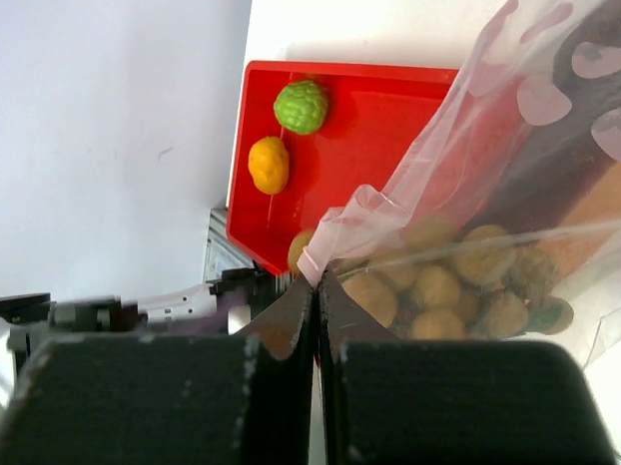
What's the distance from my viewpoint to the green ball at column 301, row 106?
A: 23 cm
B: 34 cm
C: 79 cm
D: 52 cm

D

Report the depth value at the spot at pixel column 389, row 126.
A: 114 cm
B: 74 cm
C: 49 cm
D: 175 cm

C

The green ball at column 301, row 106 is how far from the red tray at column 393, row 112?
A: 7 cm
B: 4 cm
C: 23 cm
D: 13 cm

D

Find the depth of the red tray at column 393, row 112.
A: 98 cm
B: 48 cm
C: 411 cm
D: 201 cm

B

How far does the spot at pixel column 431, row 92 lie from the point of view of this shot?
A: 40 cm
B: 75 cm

A

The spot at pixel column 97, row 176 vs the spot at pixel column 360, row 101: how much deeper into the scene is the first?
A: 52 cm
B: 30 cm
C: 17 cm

C

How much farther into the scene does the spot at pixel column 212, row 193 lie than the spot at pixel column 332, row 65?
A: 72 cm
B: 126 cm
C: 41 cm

C

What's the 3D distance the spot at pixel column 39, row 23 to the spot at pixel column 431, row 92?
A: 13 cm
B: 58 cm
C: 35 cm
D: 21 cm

B

